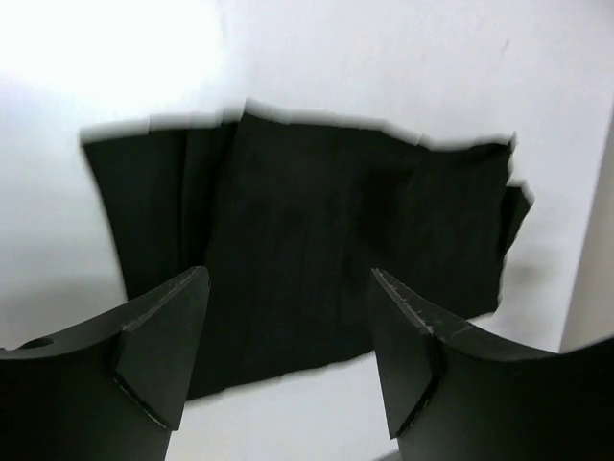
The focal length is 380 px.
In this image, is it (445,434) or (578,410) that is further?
(445,434)

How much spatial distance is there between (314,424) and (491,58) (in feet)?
1.327

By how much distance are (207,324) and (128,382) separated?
0.173 m

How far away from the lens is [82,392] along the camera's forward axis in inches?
2.64

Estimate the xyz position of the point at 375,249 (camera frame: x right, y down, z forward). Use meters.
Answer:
(0.065, 0.013, 0.321)

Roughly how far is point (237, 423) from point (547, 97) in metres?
0.517

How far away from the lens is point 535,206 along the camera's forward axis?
51.5cm

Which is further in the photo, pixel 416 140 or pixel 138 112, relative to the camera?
pixel 416 140

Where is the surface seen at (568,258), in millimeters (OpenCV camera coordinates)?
(452, 41, 627)

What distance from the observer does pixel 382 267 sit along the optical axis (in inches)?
13.05

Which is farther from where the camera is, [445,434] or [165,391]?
[165,391]

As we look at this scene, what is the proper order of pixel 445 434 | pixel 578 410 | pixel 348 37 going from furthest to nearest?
pixel 348 37, pixel 445 434, pixel 578 410

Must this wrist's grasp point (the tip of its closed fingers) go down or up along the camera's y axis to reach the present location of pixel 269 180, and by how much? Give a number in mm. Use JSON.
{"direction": "up", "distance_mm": 53}

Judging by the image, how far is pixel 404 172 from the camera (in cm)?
32.4

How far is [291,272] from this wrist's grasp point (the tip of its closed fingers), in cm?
13.6

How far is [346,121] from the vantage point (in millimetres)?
291

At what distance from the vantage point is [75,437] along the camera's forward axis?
69 millimetres

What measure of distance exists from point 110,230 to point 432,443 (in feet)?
0.631

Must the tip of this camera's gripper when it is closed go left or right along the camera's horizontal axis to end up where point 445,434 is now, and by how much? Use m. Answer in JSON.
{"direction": "right", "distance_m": 0.034}

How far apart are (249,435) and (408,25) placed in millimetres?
358

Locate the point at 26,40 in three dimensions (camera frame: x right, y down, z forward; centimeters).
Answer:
(-12.6, -8.9, 17.2)

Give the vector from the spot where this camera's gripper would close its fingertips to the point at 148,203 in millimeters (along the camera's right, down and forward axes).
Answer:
(-81, -34, 65)

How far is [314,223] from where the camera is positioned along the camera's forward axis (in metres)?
0.288

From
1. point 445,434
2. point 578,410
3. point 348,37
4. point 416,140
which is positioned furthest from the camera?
point 416,140

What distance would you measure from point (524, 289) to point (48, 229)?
1.928ft

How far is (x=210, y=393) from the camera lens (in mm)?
267

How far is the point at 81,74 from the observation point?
0.611ft
